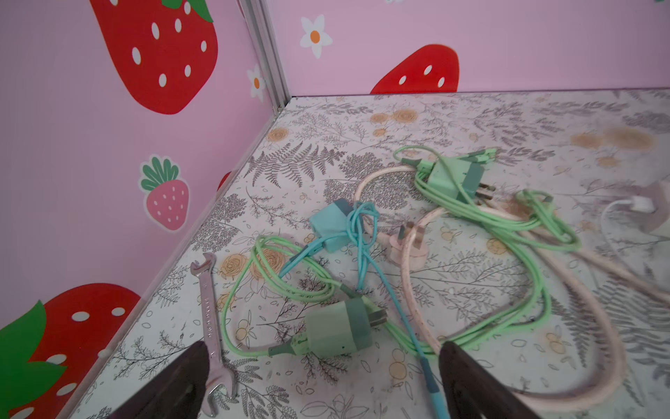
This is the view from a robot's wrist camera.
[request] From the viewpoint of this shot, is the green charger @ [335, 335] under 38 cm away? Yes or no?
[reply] yes
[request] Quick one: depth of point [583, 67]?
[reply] The camera is separated from point [583, 67] by 35.1 cm.
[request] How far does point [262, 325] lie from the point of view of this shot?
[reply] In camera coordinates, point [262, 325] has a depth of 21.9 cm.
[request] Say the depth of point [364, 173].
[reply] Relative to the camera, point [364, 173] sits at a depth of 32.0 cm.
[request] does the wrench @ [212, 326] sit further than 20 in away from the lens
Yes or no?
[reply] no
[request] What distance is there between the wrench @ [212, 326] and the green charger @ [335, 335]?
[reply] The Euclidean distance from the wrench @ [212, 326] to the green charger @ [335, 335] measures 12.8 cm.
